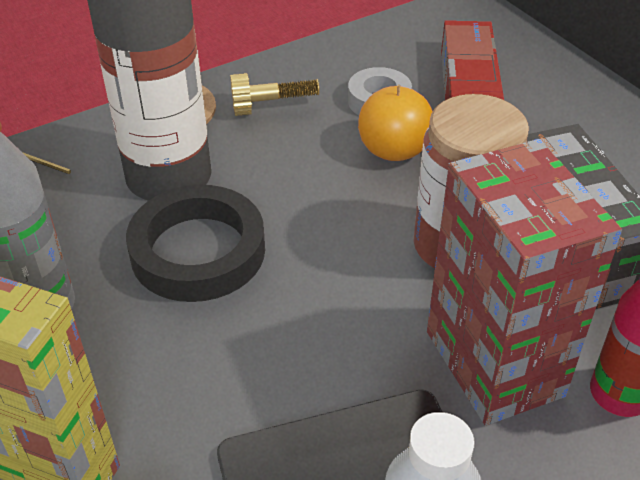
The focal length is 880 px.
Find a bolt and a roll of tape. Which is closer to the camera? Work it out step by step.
Bolt: at (266, 92), depth ≈ 82.4 cm
Roll of tape: at (199, 276), depth ≈ 65.7 cm
Comparison: 65.7 < 82.4
Closer to the camera: roll of tape
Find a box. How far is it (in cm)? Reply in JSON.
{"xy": [517, 277], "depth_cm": 48.8}
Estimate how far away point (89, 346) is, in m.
0.641
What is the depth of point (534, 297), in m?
0.506
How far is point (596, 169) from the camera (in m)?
0.664
